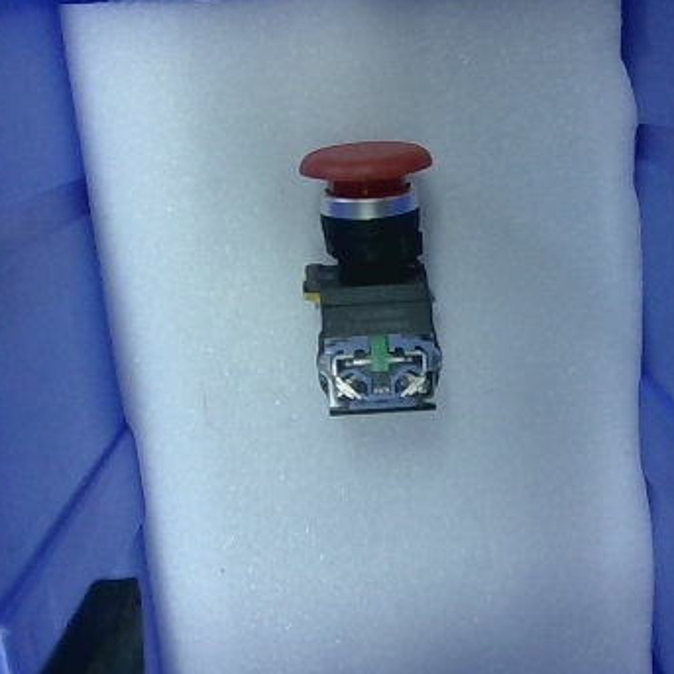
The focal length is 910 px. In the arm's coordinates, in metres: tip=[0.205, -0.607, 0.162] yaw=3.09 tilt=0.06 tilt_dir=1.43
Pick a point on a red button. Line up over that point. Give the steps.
Red button: pixel (366, 168)
Spot straight below the gripper: (403, 400)
Gap right in the image ≈ -0.010 m
Gap up in the image ≈ 0.070 m
Image right, in the arm's axes = (cos(yaw), sin(yaw)) = (cos(3.09), sin(3.09)) = (-0.999, 0.052)
Image up, in the arm's axes = (-sin(yaw), cos(yaw)) = (-0.052, -0.999)
Move = gap right × image right + gap up × image up = -0.010 × (-0.999, 0.052) + 0.070 × (-0.052, -0.999) = (0.006, -0.070) m
New position = tip + move = (0.205, -0.607) + (0.006, -0.070) = (0.211, -0.677) m
Distance to move = √(0.006² + (-0.070)²) = 0.070 m
Lined up before moving (within 0.02 m)? 0.070 ≥ 0.02, so no
